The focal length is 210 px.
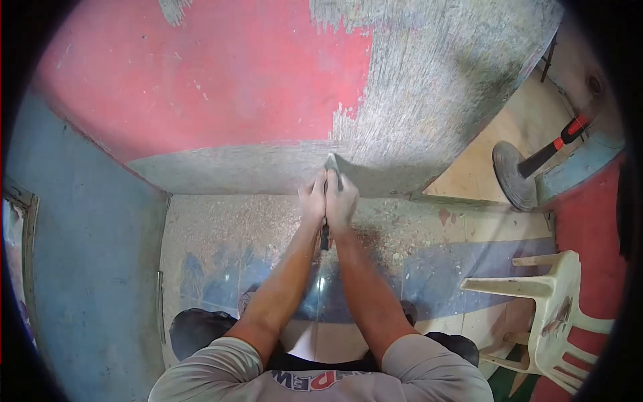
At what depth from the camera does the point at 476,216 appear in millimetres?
697

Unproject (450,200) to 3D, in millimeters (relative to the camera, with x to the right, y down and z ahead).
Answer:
(508, -32, 682)

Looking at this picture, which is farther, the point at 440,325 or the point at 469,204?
the point at 469,204

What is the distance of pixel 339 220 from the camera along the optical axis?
0.452 m

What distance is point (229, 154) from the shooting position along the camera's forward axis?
1.612 ft

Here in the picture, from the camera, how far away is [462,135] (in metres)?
0.347

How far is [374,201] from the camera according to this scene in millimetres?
740

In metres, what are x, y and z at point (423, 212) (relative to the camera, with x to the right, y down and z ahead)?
(0.408, 0.012, 0.737)

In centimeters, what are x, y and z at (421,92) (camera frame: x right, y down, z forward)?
(16.8, -19.1, 26.8)

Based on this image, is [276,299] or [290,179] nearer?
[276,299]

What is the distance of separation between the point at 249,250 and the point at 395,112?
2.150ft

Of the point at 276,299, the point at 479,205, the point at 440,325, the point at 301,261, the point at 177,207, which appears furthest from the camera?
the point at 177,207

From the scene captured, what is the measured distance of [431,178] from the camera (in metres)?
0.554

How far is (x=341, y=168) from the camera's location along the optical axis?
531 millimetres

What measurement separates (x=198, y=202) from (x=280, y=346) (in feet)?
2.207

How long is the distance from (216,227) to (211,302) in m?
0.304

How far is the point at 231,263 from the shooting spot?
71.6 centimetres

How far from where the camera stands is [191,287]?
69.3 cm

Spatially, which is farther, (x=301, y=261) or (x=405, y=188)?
(x=405, y=188)

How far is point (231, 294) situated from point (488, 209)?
1.132m

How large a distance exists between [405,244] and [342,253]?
0.385m

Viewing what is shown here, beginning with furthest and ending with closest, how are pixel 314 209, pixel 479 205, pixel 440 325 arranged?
pixel 479 205 → pixel 440 325 → pixel 314 209

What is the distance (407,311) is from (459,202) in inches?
18.75
